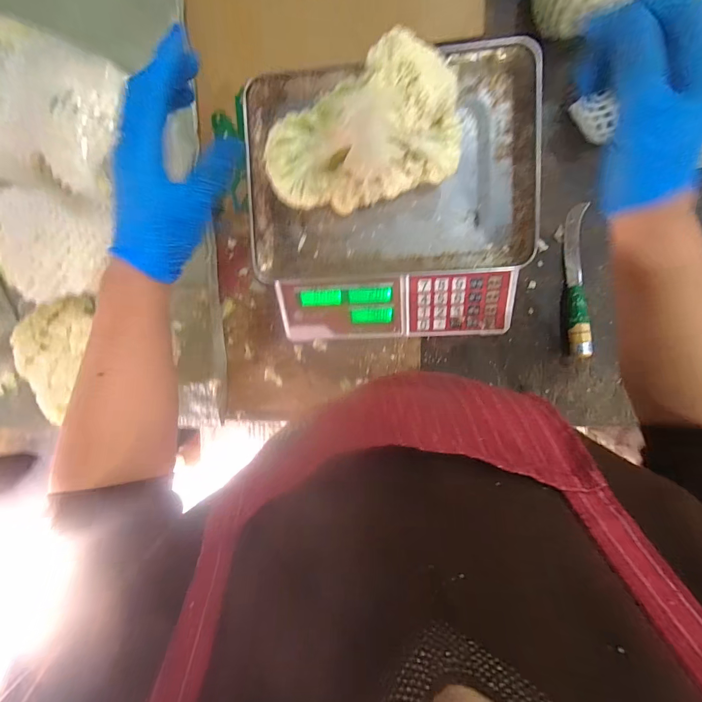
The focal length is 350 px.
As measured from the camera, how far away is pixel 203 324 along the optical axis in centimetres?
55.0

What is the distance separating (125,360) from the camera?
28.1cm

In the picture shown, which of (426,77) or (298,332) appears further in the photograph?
(298,332)

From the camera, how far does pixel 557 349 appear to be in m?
0.490

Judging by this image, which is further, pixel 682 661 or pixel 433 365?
pixel 433 365

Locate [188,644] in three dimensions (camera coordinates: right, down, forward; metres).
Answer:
(-0.074, 0.134, 0.160)

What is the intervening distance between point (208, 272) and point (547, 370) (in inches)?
20.35

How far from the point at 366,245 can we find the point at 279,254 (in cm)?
10.8

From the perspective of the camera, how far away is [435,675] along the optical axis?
13.0cm

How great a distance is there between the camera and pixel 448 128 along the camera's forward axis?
0.343m

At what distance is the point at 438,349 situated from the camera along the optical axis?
20.20 inches

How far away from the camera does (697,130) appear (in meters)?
0.218

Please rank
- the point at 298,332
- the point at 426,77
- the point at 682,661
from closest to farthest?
the point at 682,661 → the point at 426,77 → the point at 298,332

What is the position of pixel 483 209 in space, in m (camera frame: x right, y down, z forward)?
(0.151, -0.161, 0.399)

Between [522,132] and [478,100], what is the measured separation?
0.060 m

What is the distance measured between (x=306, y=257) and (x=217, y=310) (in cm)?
19.9

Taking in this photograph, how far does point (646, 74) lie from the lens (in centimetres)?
21.2

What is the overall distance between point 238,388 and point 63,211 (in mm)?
311

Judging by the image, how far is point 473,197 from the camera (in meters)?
0.399

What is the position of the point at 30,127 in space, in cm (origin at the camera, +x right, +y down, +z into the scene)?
(-35.9, -25.1, 39.4)

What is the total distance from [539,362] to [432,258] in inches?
9.00

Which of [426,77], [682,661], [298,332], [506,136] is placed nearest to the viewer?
[682,661]
